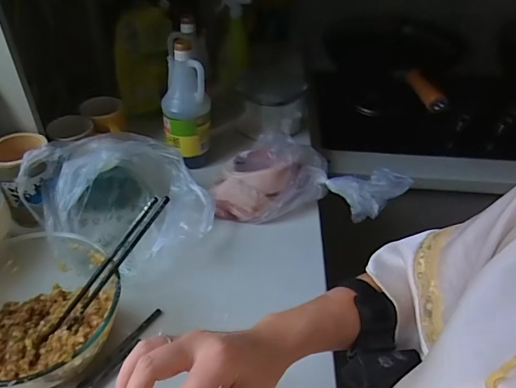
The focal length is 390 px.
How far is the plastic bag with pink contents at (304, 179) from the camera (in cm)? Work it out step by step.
Edge pixels: (213, 186), (413, 183)
True span ≈ 33.8 cm
Span in pixels = √((413 - 213)² + (186 - 183)²) = 200 px
Depth = focal length · true span / span in pixels = 390 · 33.8 / 200 = 65.9 cm
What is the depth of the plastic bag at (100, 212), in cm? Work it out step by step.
Edge pixels: (23, 202), (213, 202)
True span ≈ 29.3 cm
Span in pixels = 213 - 23 = 190 px
Depth = focal length · true span / span in pixels = 390 · 29.3 / 190 = 60.1 cm
